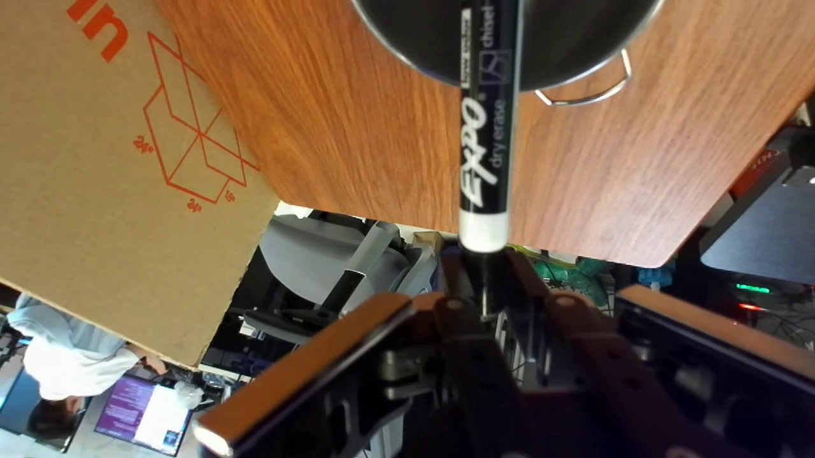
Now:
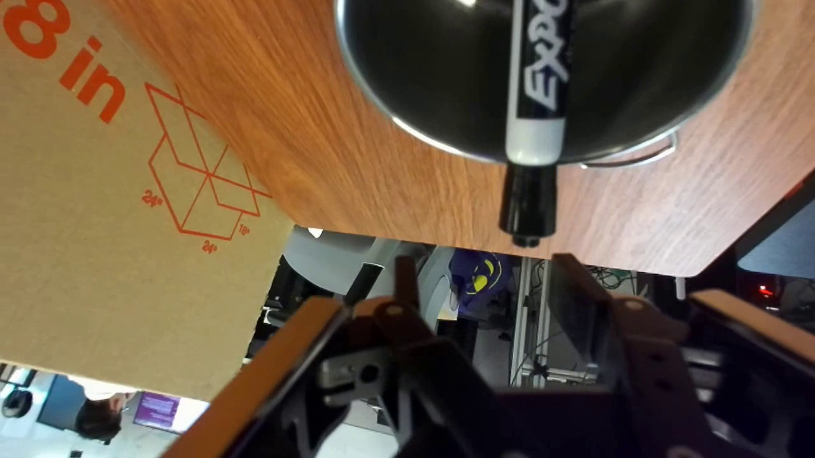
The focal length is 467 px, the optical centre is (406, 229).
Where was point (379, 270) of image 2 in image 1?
[361, 277]
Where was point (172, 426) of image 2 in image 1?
[134, 437]
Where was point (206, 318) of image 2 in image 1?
[184, 276]
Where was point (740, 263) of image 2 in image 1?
[703, 259]
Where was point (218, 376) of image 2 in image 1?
[191, 339]
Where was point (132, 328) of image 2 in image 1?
[110, 269]
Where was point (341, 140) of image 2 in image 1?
[331, 103]
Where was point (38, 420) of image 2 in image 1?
out of view
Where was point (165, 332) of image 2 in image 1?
[142, 281]
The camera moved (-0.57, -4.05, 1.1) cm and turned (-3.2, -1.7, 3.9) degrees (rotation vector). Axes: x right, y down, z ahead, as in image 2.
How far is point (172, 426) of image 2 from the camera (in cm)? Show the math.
Same point in image 1: (134, 437)
Lens distortion: small
Corrected for the turn = (134, 437) rotated by (3.2, 1.7, -3.9) degrees = (172, 420)
Parallax in y = 420 − 426 = -6 px, too small to triangulate
Estimated depth ≈ 322.5 cm
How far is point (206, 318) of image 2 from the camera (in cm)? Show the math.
Same point in image 1: (184, 276)
Lens distortion: small
Corrected for the turn = (184, 276) rotated by (3.2, 1.7, -3.9) degrees = (205, 264)
Parallax in y = 264 − 318 = -54 px
Pixels from centre = 264 − 229 = 35 px
Depth = (focal length × move down − pixels from centre × move ahead) / parallax = (467 × (-4.05) − 35 × 1.1) / (-54) = (-1891.35 − 38.5) / (-54) = -1929.85 / (-54) = 35.7 cm
